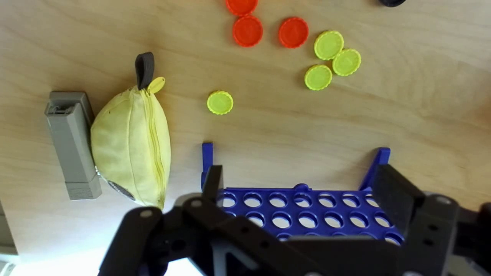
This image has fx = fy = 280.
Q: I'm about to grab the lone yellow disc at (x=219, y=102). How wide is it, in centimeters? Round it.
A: About 3 cm.
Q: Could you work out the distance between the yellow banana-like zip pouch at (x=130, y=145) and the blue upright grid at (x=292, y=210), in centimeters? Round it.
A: Close to 22 cm.
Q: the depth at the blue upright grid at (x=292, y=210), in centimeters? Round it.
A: It's about 37 cm away.
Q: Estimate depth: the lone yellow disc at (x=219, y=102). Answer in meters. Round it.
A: Somewhere near 0.35 m.
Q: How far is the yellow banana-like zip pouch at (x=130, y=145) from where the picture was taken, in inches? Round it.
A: It's roughly 13 in from the lens.
